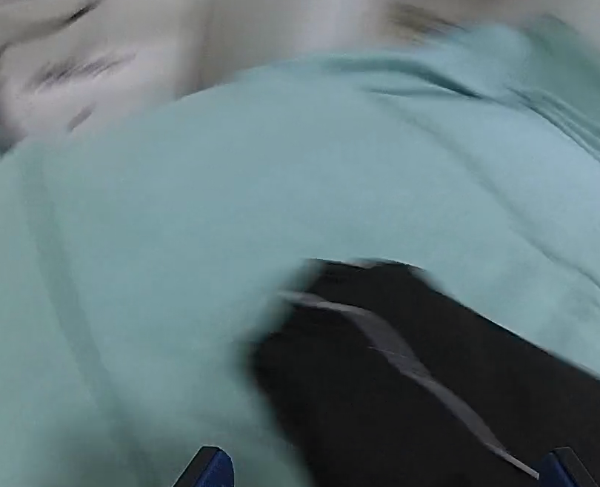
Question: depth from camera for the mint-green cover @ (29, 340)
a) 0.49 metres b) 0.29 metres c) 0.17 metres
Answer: c

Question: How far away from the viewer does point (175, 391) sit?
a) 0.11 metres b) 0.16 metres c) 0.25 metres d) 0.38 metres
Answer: b

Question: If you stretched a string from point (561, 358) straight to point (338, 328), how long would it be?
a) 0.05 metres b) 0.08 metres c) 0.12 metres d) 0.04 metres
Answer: c

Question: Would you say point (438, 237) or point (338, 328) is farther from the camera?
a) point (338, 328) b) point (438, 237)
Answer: b

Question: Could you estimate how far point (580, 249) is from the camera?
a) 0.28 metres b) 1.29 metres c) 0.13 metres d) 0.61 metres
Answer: a

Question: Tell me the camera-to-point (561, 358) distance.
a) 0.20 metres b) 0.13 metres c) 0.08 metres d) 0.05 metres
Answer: a

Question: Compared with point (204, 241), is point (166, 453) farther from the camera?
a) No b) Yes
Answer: a

